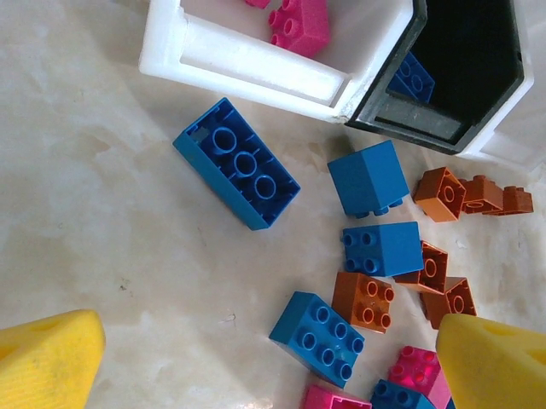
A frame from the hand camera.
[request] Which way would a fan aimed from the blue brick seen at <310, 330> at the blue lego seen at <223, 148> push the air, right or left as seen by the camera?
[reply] left
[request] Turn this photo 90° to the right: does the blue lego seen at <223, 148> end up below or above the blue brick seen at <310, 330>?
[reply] above
